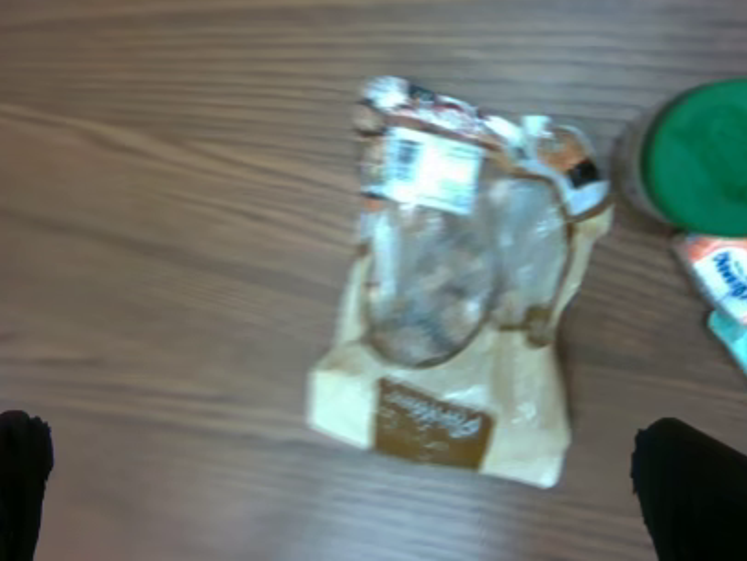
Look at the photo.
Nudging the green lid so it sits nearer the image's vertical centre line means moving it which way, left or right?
left
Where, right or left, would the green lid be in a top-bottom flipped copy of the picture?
right
